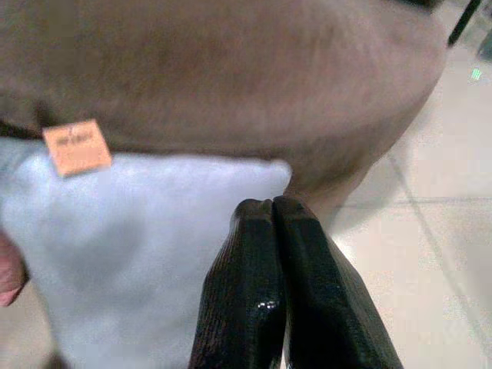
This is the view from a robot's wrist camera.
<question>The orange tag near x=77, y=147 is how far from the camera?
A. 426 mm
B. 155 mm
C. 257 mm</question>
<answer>C</answer>
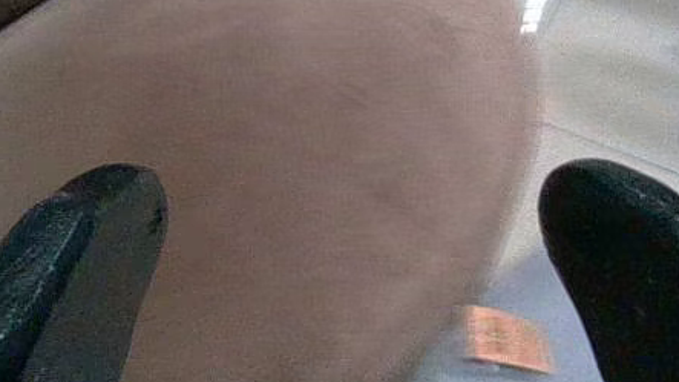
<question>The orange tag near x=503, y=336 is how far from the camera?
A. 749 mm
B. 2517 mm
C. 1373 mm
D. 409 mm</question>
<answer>D</answer>
